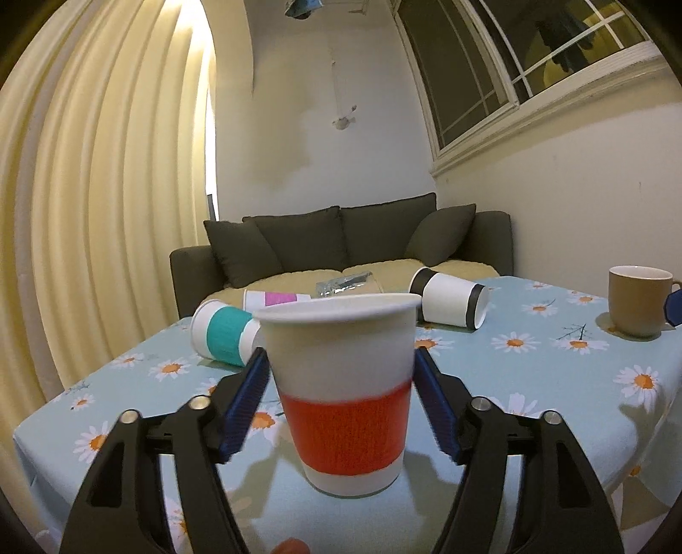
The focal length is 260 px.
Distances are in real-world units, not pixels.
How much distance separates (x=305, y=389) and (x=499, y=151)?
44.57 inches

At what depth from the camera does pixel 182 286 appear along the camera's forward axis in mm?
839

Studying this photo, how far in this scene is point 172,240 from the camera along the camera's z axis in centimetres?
109.7

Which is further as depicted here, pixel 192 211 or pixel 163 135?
pixel 192 211

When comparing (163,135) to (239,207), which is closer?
(163,135)

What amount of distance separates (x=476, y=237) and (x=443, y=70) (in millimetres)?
976

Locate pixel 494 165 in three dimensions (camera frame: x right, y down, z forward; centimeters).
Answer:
(63.4, -50.3, 88.3)

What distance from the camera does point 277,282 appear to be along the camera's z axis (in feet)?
3.431

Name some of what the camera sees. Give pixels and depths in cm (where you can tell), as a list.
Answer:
- red band (343,401)
- daisy tablecloth (554,384): 14.4 cm

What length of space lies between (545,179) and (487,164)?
0.356 m

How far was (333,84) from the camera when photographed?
135.8cm

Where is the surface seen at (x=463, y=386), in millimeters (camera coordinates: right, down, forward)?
(45, 37, 85)

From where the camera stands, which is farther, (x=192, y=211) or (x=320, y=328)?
(x=192, y=211)

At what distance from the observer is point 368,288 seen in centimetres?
31.3

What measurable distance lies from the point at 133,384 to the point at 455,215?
1.139 metres

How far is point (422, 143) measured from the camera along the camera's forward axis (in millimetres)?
1448

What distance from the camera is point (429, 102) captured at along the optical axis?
4.222ft

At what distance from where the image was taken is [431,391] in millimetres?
88
